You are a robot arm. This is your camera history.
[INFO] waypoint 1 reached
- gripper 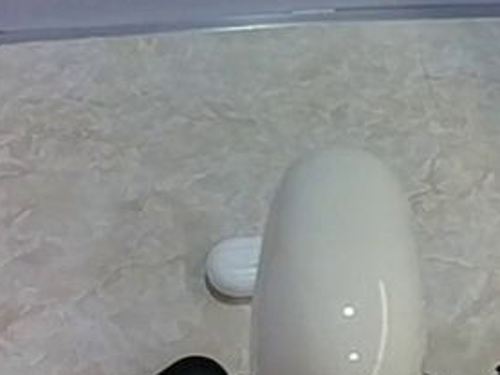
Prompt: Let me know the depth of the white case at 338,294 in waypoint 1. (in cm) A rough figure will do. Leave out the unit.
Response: 8

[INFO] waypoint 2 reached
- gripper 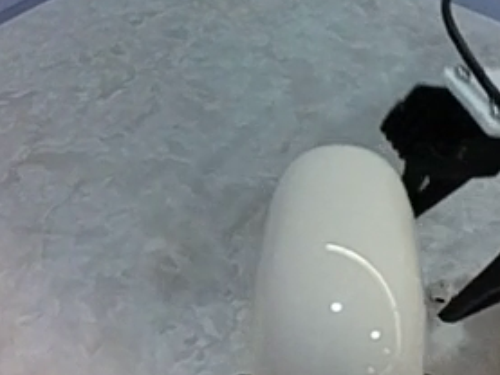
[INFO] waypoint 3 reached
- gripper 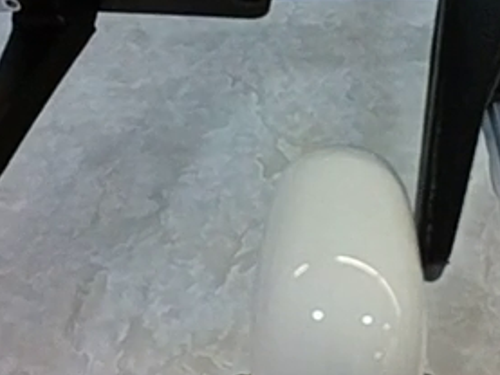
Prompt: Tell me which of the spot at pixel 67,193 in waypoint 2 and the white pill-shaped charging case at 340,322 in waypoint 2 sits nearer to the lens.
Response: white pill-shaped charging case at 340,322 in waypoint 2

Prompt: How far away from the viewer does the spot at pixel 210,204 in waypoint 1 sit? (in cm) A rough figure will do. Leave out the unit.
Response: 44

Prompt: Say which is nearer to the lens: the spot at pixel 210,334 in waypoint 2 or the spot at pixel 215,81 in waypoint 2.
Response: spot at pixel 210,334 in waypoint 2

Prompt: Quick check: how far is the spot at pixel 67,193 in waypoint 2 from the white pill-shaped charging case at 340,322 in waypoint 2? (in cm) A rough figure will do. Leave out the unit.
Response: 43

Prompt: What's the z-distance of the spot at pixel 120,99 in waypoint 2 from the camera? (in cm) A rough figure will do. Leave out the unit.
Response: 57

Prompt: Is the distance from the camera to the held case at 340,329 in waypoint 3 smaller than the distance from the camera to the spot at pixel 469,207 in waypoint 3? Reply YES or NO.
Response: YES

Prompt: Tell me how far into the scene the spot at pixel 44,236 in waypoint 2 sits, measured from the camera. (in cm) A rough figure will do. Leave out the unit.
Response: 44

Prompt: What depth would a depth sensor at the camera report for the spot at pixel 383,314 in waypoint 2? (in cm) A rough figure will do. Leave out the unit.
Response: 8

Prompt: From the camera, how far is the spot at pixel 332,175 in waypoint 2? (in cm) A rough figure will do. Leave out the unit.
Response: 9

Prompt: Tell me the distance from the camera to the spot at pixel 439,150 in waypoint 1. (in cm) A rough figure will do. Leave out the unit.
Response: 47

